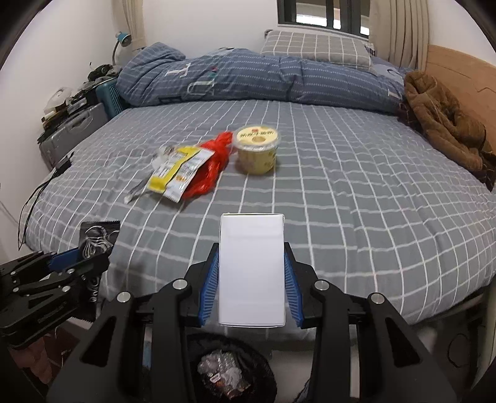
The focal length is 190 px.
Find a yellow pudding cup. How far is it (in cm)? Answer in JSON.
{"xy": [256, 150], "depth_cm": 30.5}
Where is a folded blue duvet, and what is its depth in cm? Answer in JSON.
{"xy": [248, 77], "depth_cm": 70.7}
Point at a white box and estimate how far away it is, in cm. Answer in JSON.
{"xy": [251, 272], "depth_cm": 10.0}
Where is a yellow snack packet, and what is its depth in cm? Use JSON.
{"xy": [177, 173], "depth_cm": 29.4}
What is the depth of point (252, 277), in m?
0.100
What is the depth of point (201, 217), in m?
0.274
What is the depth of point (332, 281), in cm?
19.6
